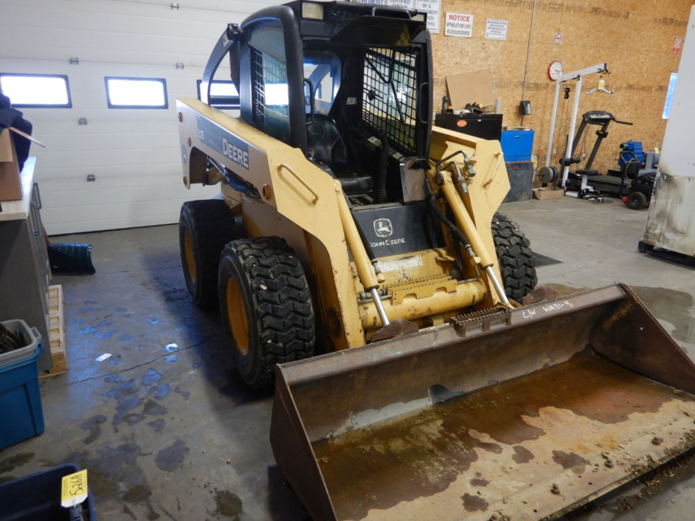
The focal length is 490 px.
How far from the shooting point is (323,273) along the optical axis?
2.63 m

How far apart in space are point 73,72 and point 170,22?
132 cm

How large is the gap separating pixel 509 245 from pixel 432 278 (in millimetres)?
675

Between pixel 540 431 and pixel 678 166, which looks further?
pixel 678 166

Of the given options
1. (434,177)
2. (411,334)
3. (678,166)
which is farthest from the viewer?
(678,166)

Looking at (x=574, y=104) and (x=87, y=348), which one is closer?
(x=87, y=348)

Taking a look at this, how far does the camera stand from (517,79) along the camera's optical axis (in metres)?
8.91

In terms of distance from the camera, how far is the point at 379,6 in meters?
2.66

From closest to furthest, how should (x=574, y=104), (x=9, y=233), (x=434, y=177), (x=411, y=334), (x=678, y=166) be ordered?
1. (x=411, y=334)
2. (x=9, y=233)
3. (x=434, y=177)
4. (x=678, y=166)
5. (x=574, y=104)

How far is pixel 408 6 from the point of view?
7.74m

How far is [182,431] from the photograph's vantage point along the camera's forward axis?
252 centimetres

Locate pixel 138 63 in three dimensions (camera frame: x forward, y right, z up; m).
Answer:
(6.16, -2.61, 2.45)

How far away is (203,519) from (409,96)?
2.68 metres

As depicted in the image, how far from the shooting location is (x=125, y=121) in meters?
6.28

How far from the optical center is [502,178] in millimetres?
3213

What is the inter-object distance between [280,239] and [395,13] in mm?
1387

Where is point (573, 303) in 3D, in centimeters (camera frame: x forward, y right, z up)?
(256, 117, -22)

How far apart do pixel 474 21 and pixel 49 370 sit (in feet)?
26.3

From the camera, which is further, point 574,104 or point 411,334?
point 574,104

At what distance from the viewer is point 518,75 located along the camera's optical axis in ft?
29.2

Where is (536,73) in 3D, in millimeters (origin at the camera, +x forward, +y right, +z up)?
(9109, 3488, 3455)

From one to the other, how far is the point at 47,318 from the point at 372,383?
7.53 feet

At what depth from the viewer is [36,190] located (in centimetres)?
449
